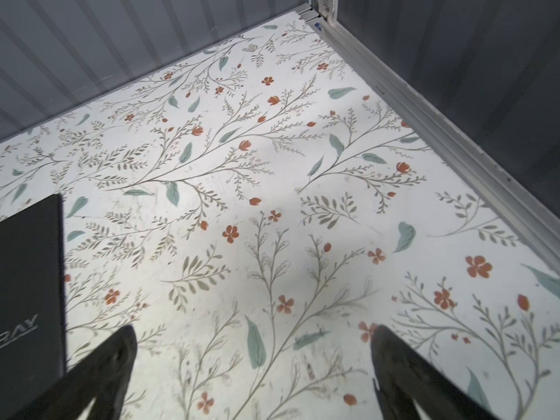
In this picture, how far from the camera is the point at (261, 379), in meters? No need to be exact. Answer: The camera is 0.17 meters from the point at (261, 379).
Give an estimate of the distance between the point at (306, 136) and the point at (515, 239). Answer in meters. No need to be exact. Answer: It's about 0.19 meters.
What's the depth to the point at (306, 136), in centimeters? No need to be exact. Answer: That's 27 centimeters.
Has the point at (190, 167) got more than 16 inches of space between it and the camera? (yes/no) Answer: no
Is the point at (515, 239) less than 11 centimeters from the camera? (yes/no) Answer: no
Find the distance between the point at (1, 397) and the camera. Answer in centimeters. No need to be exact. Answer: About 18 centimeters.
